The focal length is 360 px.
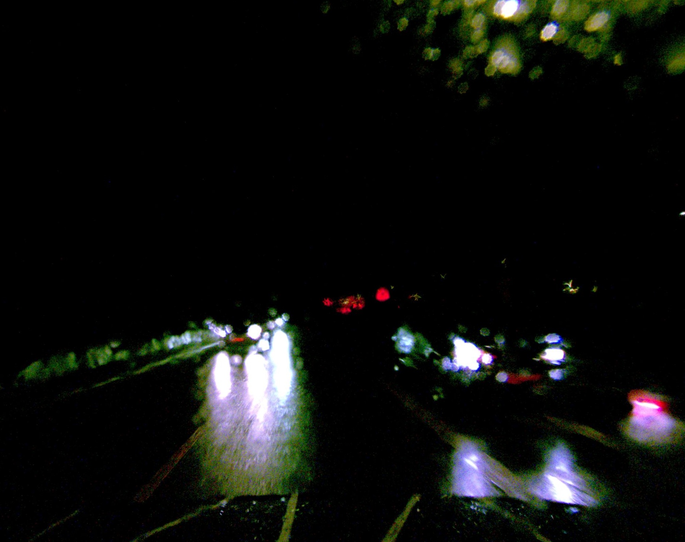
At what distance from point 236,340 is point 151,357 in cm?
347

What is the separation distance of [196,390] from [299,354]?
6.22 m

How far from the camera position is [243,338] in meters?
14.5

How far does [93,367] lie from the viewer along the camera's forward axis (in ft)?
28.8

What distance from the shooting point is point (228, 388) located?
7.62 meters

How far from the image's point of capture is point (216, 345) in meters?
17.5

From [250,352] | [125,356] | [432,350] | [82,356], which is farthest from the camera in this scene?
[250,352]

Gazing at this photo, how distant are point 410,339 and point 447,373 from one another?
2.10 meters

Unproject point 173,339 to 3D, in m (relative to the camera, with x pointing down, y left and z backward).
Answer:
(2.92, 7.31, -14.61)

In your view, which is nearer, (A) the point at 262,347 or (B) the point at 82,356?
(B) the point at 82,356

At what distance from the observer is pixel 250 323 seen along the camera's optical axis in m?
17.9

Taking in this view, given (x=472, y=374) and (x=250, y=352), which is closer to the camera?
(x=472, y=374)

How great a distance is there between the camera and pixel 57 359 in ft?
24.7

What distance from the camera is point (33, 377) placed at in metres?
6.67

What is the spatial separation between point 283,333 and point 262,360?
14.4m

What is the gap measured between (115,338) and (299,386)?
6.47 metres

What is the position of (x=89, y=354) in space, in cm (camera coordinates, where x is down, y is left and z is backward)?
(220, 679, -872)

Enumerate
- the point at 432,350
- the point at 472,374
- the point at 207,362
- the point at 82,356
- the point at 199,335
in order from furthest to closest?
the point at 199,335 > the point at 207,362 > the point at 82,356 > the point at 432,350 > the point at 472,374

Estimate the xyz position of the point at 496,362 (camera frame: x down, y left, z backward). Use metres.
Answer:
(1.30, -2.16, -5.27)

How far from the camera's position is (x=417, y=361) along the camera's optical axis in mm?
6740

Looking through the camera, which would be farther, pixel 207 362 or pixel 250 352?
pixel 250 352

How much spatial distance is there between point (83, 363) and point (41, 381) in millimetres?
1706

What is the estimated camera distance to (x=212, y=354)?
45.7 ft
